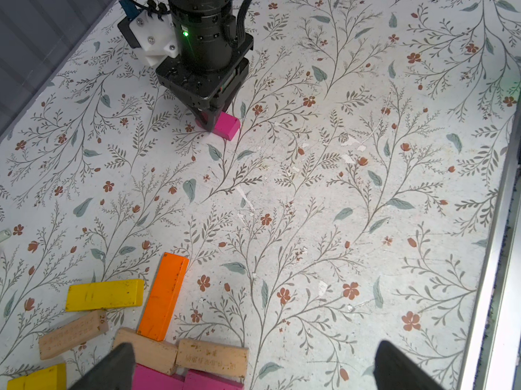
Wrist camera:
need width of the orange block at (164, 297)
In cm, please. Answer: Something like 3.3 cm.
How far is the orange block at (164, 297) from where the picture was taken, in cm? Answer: The camera is 27.9 cm from the orange block at (164, 297).
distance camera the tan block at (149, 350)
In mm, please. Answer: Roughly 263 mm.
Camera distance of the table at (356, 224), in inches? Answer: I'd say 11.4 in.
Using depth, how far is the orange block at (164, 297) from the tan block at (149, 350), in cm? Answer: Just about 5.2 cm.
